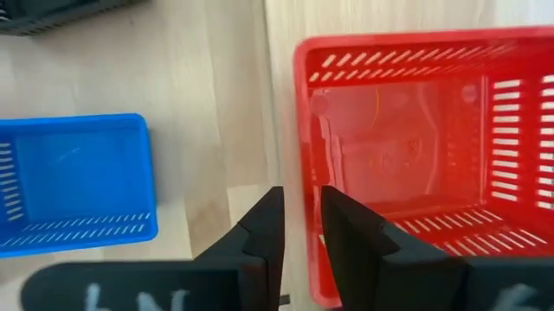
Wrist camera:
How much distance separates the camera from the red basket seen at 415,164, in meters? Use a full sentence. The estimated depth of the red basket seen at 415,164 from the camera is 0.248 meters.
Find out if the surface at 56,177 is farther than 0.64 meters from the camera No.
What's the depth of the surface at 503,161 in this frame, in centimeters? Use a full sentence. From where the picture was taken, the surface at 503,161 is about 23.6 centimeters away.
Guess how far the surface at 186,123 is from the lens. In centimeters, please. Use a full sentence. Looking through the camera, the surface at 186,123 is about 29.6 centimeters away.
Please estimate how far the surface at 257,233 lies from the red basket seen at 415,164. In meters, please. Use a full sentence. The surface at 257,233 and the red basket seen at 415,164 are 0.221 meters apart.
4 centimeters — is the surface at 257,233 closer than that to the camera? No.
